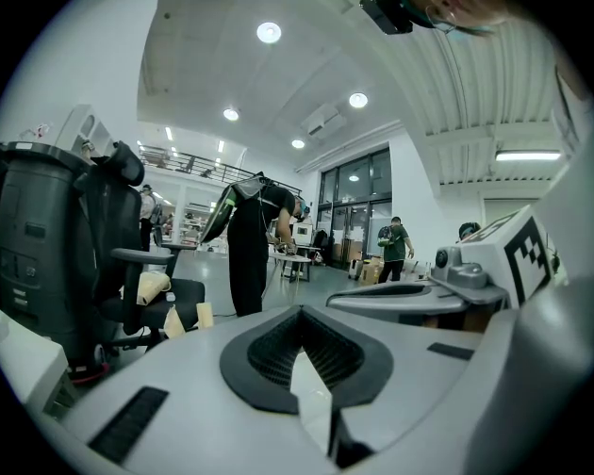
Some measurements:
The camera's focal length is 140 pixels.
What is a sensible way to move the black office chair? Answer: Clear the seat, then roll it gently.
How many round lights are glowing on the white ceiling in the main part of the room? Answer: Four round lights.
If you measured from the camera, would the point at 364,275 or the point at 297,186 be closer? Answer: The point at 364,275 is nearer.
At what distance from the camera does the point at 382,172 appear? Answer: It's about 4.46 m away.
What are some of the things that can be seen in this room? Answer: An office chair, people, ceiling lights, cardboard boxes, a large dark-framed window and a panel with a black-and-white marker.
I want the one farther from the camera, the point at 337,175 or the point at 348,268. Answer: I'd go with the point at 337,175.
From the camera's point of view, is the point at 281,157 or the bending person at pixel 248,242 farther away? Answer: The point at 281,157 is farther.
